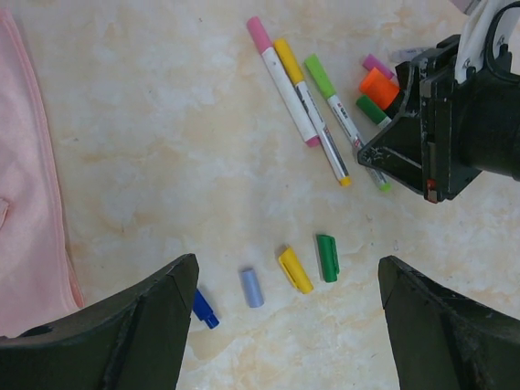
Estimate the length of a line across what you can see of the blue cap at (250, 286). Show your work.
Actual span ≈ 3.3 cm
Edges: (245, 269), (257, 307)
Apparent span = √((257 − 245)² + (307 − 269)²) = 40 px
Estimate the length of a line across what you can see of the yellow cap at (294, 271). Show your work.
Actual span ≈ 4.0 cm
Edges: (284, 252), (306, 293)
Apparent span = √((306 − 284)² + (293 − 252)²) = 47 px
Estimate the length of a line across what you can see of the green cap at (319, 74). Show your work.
Actual span ≈ 3.9 cm
Edges: (309, 57), (331, 96)
Apparent span = √((331 − 309)² + (96 − 57)²) = 45 px
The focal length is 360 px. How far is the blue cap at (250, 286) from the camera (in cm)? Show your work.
Distance from the camera = focal length × actual span / apparent span = 360 × 3.3 / 40 = 29.7 cm
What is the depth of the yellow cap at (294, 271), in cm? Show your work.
Distance from the camera = focal length × actual span / apparent span = 360 × 4.0 / 47 = 30.6 cm
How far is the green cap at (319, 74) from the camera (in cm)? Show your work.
Distance from the camera = focal length × actual span / apparent span = 360 × 3.9 / 45 = 31.2 cm
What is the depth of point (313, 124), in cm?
31.8
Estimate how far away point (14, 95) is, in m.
0.260
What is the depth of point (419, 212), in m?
0.347
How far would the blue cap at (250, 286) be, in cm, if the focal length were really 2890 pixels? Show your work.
Distance from the camera = focal length × actual span / apparent span = 2890 × 3.3 / 40 = 238.4 cm
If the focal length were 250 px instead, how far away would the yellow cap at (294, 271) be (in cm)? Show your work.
Distance from the camera = focal length × actual span / apparent span = 250 × 4.0 / 47 = 21.3 cm
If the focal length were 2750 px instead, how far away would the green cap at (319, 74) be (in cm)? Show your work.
Distance from the camera = focal length × actual span / apparent span = 2750 × 3.9 / 45 = 238.3 cm
